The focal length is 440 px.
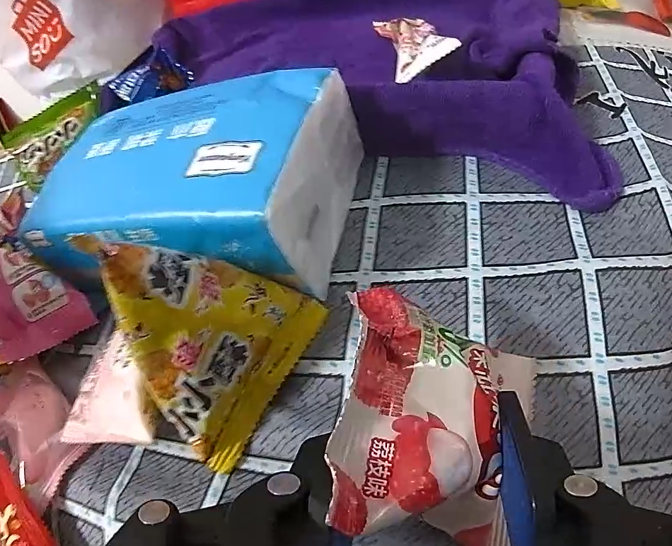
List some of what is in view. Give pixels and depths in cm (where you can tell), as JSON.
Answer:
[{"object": "yellow packet", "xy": [205, 355], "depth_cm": 12.8}, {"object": "purple towel", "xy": [424, 78]}, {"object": "blue tissue pack", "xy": [190, 177], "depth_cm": 14.3}, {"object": "red-and-white lychee snack packet", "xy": [416, 418], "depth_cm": 9.5}]

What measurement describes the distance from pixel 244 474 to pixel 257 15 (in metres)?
0.372

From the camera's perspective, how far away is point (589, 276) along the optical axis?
140 mm

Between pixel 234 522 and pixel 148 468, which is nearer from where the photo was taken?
pixel 234 522

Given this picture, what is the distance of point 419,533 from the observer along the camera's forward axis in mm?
107

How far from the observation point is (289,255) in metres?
0.141

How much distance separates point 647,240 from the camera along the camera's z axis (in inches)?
5.50

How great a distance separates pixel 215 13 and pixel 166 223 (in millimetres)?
326

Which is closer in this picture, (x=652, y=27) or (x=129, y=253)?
(x=129, y=253)

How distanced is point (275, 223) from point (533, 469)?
9.6cm

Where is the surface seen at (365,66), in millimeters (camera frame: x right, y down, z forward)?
(14, -136, 265)

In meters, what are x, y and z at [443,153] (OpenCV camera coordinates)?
(0.049, -0.057, 0.196)

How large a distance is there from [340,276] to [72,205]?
4.88 inches

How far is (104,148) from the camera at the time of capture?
17.9cm

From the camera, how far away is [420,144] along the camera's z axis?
19.6 centimetres

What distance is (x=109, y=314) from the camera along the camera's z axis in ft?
0.657

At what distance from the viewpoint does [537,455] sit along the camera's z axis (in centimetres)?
8.0

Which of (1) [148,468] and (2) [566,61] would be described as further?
(2) [566,61]
